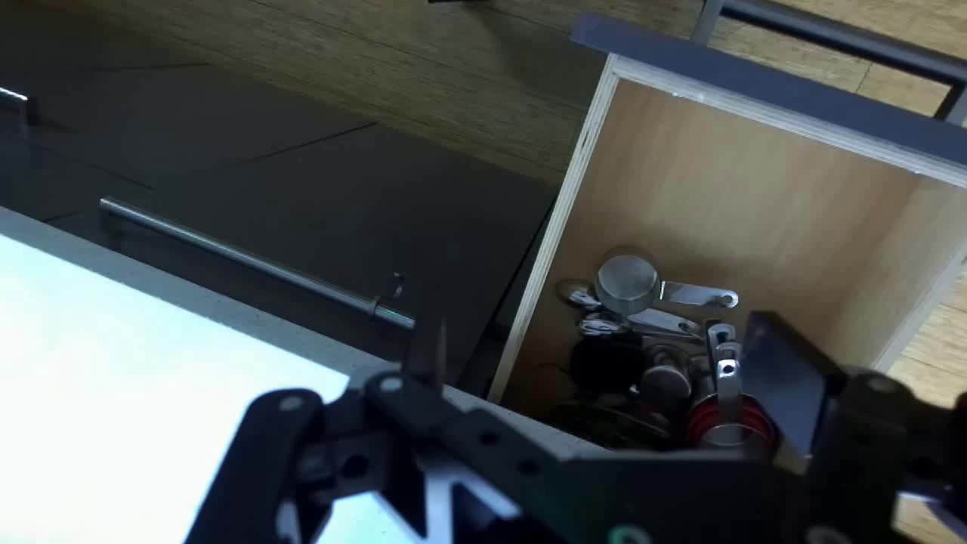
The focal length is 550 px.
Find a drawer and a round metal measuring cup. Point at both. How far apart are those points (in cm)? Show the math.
Drawer: pixel (780, 183), depth: about 44.0 cm
Round metal measuring cup: pixel (632, 288), depth: about 47.9 cm
Difference in the image plane: about 13.6 cm
Depth difference = 47.9 - 44.0 = 3.9 cm
Distance = sqrt(difference in the image plane^2 + depth difference^2) = sqrt(13.6^2 + 3.9^2) = 14.1 cm
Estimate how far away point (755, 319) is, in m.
0.154
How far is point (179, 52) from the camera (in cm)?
122.8
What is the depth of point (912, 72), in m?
0.337
